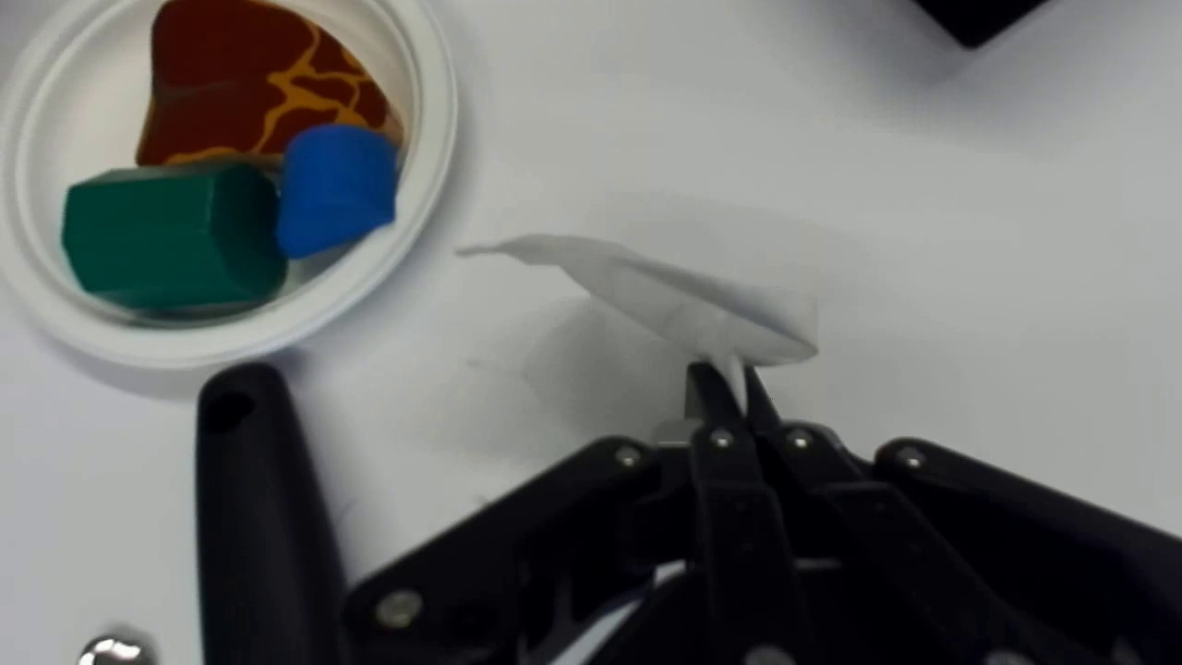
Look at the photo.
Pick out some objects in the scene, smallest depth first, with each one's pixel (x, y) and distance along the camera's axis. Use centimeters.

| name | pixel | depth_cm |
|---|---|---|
| black handle utensil | [271, 586] | 17.2 |
| green hexagonal block | [186, 235] | 18.0 |
| white bowl | [75, 102] | 23.4 |

